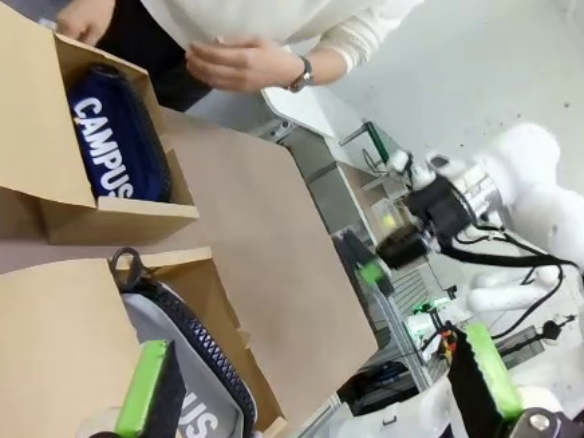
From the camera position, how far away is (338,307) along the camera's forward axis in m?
1.12

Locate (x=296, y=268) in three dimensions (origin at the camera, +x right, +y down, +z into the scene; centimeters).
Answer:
(1.0, 10.4, 101.7)

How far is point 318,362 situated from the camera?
90.6 centimetres

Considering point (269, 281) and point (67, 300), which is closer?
point (67, 300)

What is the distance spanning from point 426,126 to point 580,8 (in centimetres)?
150.8

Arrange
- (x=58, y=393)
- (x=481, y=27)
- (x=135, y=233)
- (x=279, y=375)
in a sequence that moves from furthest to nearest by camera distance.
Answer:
(x=481, y=27), (x=279, y=375), (x=135, y=233), (x=58, y=393)

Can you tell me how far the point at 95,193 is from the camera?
534 mm

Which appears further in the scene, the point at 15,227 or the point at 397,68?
the point at 397,68

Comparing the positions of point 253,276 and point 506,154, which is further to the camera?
point 253,276

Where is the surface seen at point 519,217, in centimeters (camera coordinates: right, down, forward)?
(33.8, -0.2, 67.0)

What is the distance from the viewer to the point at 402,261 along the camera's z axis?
2.230ft

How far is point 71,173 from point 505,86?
3.45 meters

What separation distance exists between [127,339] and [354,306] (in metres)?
0.87

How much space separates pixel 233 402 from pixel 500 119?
3304mm

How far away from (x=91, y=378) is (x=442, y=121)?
3447 mm

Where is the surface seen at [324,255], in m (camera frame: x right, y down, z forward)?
(0.081, 0.090, 1.203)

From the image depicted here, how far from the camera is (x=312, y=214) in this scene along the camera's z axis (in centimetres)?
125.6

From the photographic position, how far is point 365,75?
3494 mm

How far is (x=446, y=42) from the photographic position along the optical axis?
3.38 m

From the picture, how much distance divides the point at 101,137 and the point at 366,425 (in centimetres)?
82.1

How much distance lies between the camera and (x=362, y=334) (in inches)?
46.21

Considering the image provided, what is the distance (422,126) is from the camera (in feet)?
11.55

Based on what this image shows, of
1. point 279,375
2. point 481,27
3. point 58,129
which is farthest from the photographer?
point 481,27
